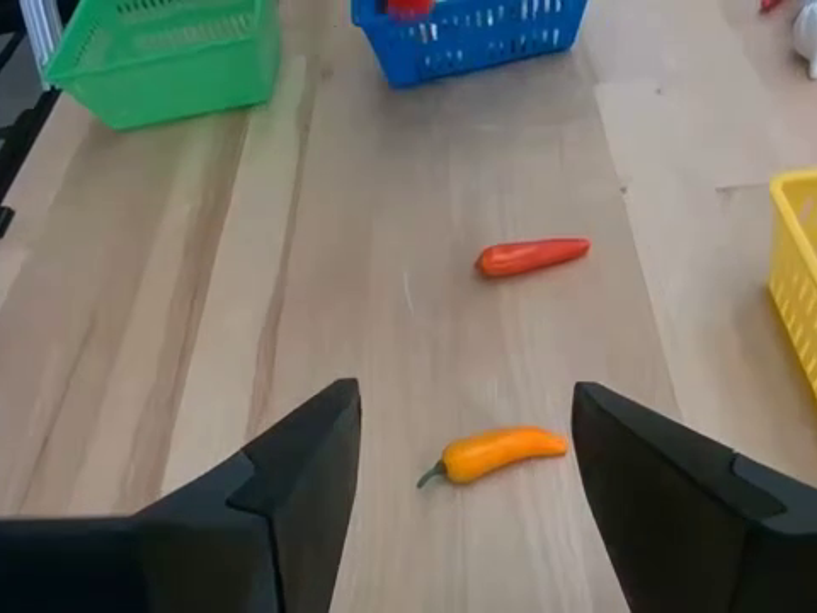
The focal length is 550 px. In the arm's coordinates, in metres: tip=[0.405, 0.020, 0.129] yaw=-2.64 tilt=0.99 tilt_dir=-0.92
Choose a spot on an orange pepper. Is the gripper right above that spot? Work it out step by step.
Orange pepper: at (477, 453)
Going straight down, the gripper lands at: (514, 548)
Error right in the image ≈ -0.011 m
Error up in the image ≈ 0.034 m
Image right, in the arm's axes = (cos(yaw), sin(yaw)) = (cos(-2.64), sin(-2.64)) = (-0.877, -0.481)
Image up, in the arm's axes = (-sin(yaw), cos(yaw)) = (0.481, -0.877)
Move = error right * image right + error up * image up = -0.011 * (-0.877, -0.481) + 0.034 * (0.481, -0.877) = (0.026, -0.025) m
Target = tip + move = (0.405, 0.020) + (0.026, -0.025) = (0.431, -0.005) m
Distance to move = sqrt(0.026^2 + (-0.025)^2) = 0.036 m
Lined up (within 0.02 m)? 0.036 >= 0.02, so no
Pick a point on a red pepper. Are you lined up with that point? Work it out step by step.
Red pepper: at (511, 257)
Going straight down, the gripper lands at: (514, 548)
Error right in the image ≈ 0.012 m
Error up in the image ≈ 0.132 m
Image right, in the arm's axes = (cos(yaw), sin(yaw)) = (cos(-2.64), sin(-2.64)) = (-0.877, -0.481)
Image up, in the arm's axes = (-sin(yaw), cos(yaw)) = (0.481, -0.877)
Move = error right * image right + error up * image up = 0.012 * (-0.877, -0.481) + 0.132 * (0.481, -0.877) = (0.053, -0.122) m
Target = tip + move = (0.405, 0.020) + (0.053, -0.122) = (0.458, -0.102) m
Distance to move = sqrt(0.053^2 + (-0.122)^2) = 0.133 m
Lined up (within 0.02 m)? 0.133 >= 0.02, so no
